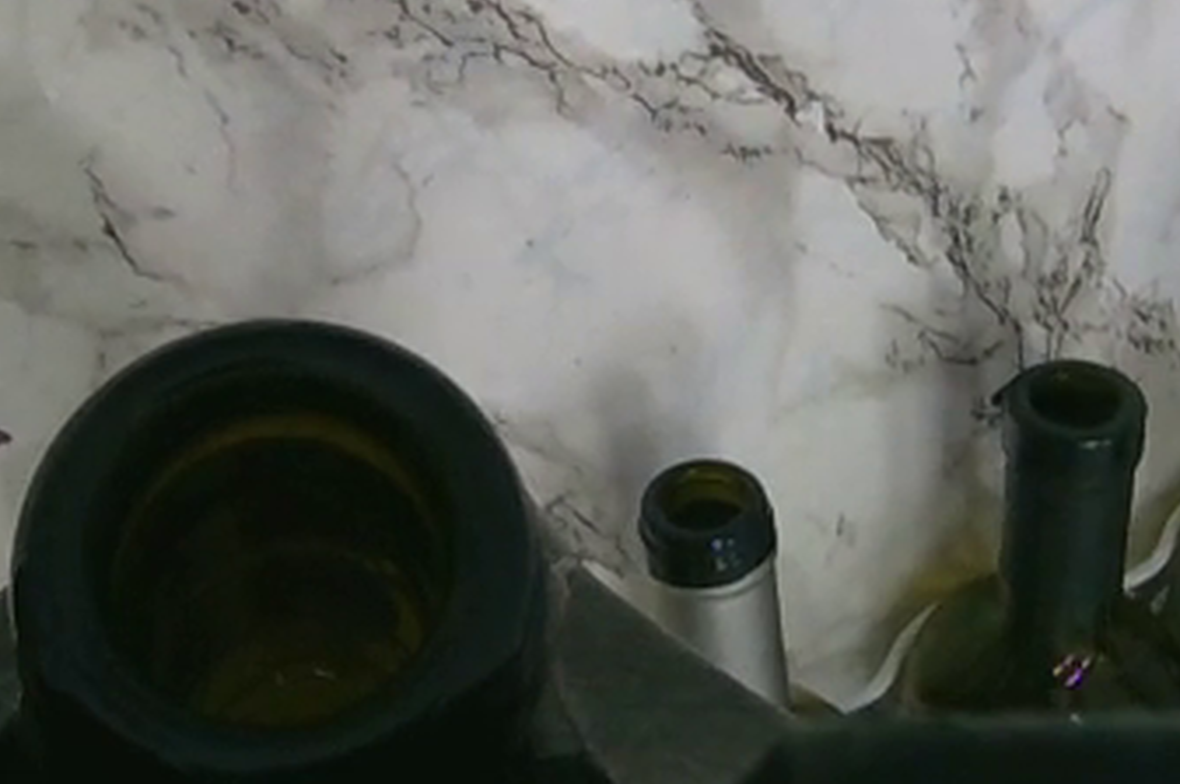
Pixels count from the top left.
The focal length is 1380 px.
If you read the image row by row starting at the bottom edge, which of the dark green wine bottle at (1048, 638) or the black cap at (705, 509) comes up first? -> the dark green wine bottle
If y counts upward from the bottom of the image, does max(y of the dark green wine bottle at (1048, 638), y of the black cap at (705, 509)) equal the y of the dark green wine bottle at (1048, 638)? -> no
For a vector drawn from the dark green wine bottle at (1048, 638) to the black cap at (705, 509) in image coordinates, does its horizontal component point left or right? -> left
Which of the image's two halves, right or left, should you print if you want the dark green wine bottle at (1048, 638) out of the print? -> left
